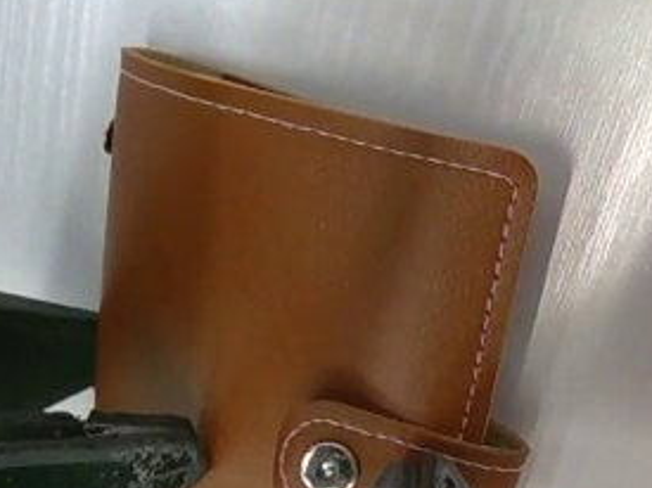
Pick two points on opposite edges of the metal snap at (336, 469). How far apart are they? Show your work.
Real size ≈ 1.0 cm
Opposite edges: (299, 469), (359, 469)
Size in pixels = 359 - 299 = 60 px
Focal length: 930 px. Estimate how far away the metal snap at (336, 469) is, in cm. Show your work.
Distance = focal length * real size / size in pixels = 930 * 1.0 / 60 = 15.5 cm
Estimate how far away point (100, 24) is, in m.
0.17
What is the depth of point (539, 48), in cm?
14.1
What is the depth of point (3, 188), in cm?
19.4
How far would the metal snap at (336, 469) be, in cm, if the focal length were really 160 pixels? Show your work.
Distance = focal length * real size / size in pixels = 160 * 1.0 / 60 = 2.7 cm
